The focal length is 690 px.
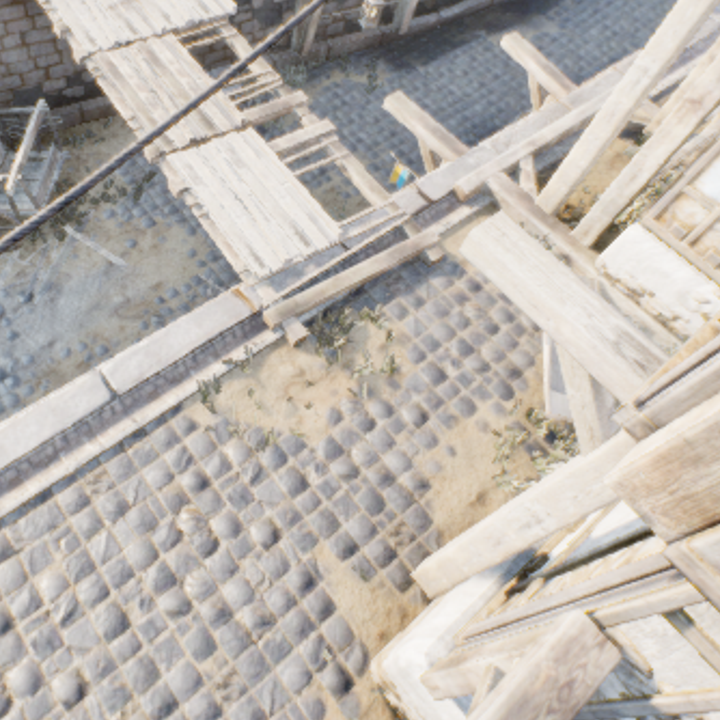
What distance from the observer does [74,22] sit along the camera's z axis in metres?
8.56

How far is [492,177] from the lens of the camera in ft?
29.9

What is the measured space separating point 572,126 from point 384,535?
644cm

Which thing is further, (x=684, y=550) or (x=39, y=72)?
(x=39, y=72)

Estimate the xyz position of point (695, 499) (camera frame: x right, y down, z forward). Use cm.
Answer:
(109, 44, 269)

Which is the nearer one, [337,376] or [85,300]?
[337,376]

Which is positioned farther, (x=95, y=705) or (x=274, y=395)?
(x=274, y=395)

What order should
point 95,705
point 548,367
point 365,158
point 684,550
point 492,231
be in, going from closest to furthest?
1. point 684,550
2. point 492,231
3. point 95,705
4. point 548,367
5. point 365,158

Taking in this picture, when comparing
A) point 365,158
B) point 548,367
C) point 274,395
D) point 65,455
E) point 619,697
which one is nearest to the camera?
point 619,697

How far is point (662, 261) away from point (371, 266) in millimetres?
3098

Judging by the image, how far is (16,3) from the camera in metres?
9.91

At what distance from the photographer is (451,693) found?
515 centimetres

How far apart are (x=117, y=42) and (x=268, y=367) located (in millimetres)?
5186

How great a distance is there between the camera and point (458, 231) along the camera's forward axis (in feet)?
29.1

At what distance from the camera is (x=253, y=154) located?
8.25 m

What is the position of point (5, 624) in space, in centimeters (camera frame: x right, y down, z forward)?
(-292, 215, 557)

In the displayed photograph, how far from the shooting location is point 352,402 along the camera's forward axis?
24.2ft

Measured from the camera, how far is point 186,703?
5.76m

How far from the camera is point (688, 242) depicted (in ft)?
26.2

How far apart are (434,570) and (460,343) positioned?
8.71 ft

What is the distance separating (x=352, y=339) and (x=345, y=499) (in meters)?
1.75

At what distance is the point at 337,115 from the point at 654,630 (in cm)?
1236

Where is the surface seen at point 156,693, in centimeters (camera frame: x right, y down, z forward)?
(-167, 261, 572)
